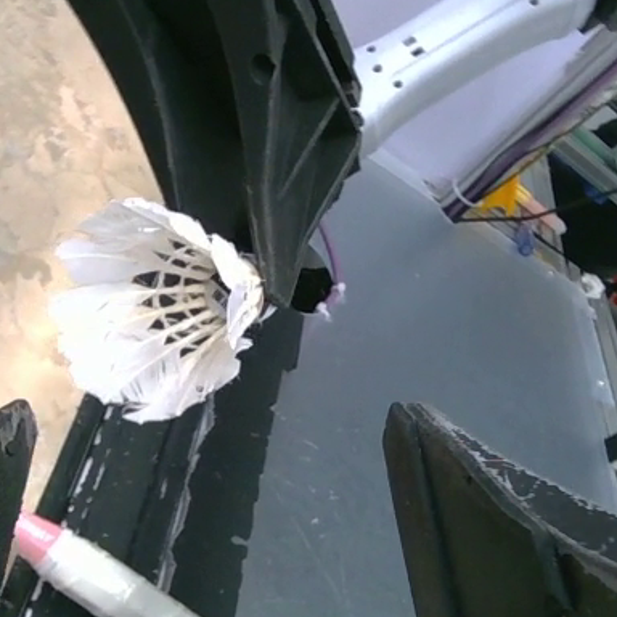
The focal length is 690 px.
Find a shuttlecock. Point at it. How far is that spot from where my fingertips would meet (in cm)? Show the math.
Where the fingertips would meet: at (224, 417), depth ≈ 14.8 cm
Shuttlecock: at (163, 306), depth ≈ 21.4 cm
Ahead = object depth − fingertip depth = 21.4 − 14.8 = 6.6 cm
Right of the fingertips ≈ -2.2 cm
Down from the fingertips ≈ -2.3 cm
Total distance = √(ahead² + right² + down²) = √(6.6² + (-2.2)² + (-2.3)²) = 7.3 cm
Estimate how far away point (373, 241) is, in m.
0.705
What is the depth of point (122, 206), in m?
0.205
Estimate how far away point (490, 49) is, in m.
0.478
